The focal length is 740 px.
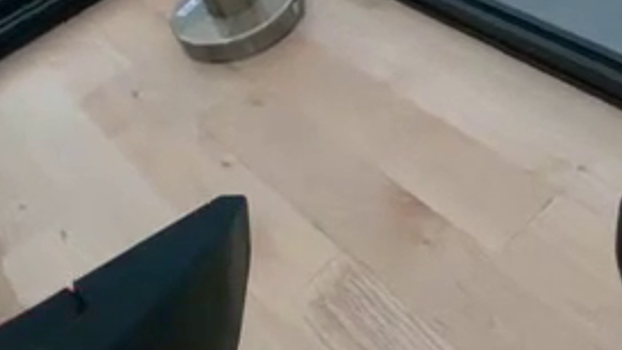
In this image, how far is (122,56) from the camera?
56.1cm

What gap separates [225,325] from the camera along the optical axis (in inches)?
3.77

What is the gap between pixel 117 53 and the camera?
0.565 metres

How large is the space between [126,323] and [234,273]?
0.098 feet

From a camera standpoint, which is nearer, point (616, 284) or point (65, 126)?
point (616, 284)

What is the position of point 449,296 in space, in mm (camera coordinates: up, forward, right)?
(-55, 347, 65)

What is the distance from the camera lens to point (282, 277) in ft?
1.252

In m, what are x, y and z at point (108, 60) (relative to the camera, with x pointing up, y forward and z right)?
(0.087, 0.561, -0.152)

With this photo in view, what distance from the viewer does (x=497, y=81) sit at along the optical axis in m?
0.429

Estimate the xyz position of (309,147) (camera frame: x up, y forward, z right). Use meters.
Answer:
(0.017, 0.439, 0.000)

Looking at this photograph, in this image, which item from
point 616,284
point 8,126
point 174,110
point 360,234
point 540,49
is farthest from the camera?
point 8,126

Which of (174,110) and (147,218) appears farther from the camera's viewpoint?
(174,110)

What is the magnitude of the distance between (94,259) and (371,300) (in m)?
0.165

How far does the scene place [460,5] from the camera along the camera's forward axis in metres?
0.462

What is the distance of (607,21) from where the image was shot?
167.2cm

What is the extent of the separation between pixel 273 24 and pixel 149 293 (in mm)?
450

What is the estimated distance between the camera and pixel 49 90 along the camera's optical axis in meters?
0.557

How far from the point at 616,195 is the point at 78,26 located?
0.443 m

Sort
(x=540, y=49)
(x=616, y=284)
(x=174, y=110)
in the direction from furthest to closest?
(x=174, y=110) → (x=540, y=49) → (x=616, y=284)

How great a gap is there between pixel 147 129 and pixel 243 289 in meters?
0.404

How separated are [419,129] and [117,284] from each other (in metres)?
0.356

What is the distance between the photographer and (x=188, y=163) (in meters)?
0.460

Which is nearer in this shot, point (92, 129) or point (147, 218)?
point (147, 218)
